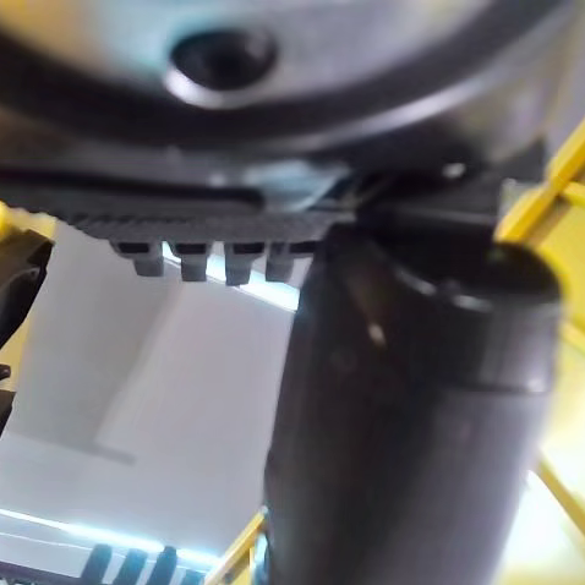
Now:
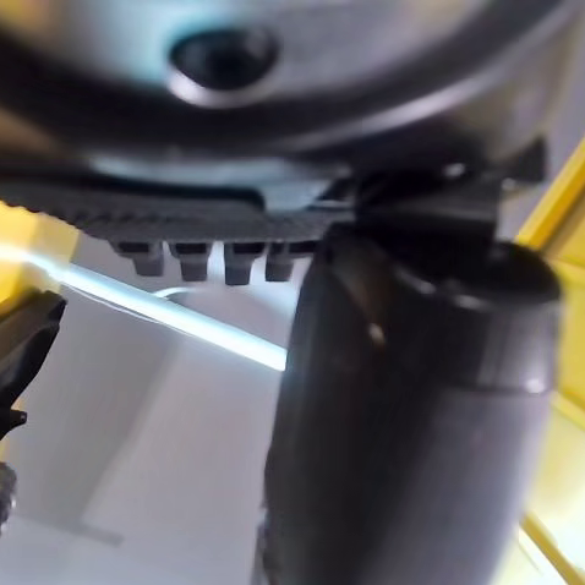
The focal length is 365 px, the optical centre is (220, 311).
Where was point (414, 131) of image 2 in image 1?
on the gripper
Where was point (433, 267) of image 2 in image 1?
on the gripper
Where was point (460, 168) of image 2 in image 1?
on the gripper
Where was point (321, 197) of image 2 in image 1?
on the gripper
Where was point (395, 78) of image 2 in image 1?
on the gripper
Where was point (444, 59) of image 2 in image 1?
on the gripper
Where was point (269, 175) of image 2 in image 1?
moved
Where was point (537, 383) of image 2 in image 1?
on the gripper
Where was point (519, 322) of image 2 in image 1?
on the gripper
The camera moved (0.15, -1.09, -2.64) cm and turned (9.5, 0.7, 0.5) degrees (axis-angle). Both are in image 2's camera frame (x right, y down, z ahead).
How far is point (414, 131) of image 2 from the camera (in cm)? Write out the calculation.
Same point in image 1: it moves with the camera, so can't triangulate
Depth: about 4.8 cm
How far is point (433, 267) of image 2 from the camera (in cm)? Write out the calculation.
Same point in image 1: it moves with the camera, so can't triangulate
Depth: about 4.6 cm
